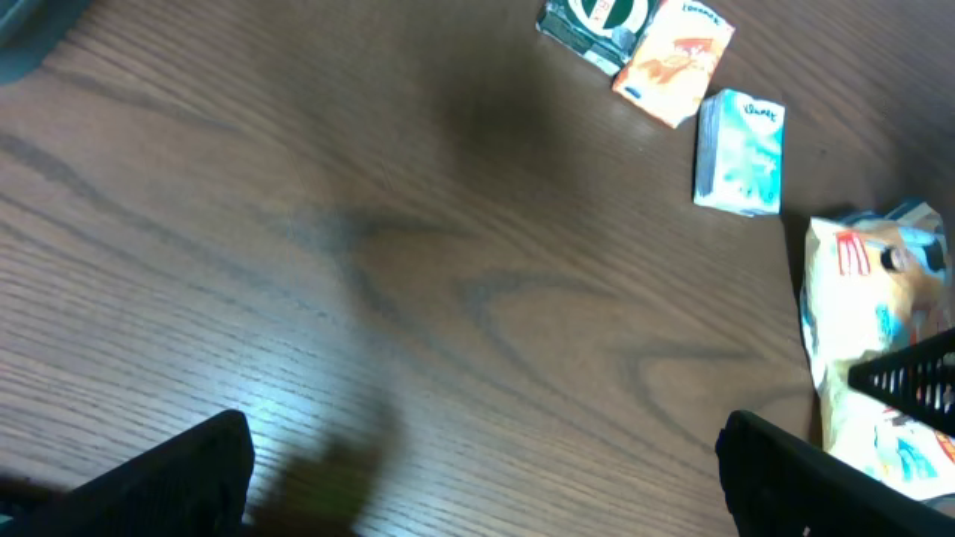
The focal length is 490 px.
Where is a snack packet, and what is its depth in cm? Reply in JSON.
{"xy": [664, 76], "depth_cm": 30.1}
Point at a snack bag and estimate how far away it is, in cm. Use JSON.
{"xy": [873, 306], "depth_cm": 33.0}
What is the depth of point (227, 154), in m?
0.256
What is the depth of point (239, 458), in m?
0.093
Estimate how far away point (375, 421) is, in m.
0.267
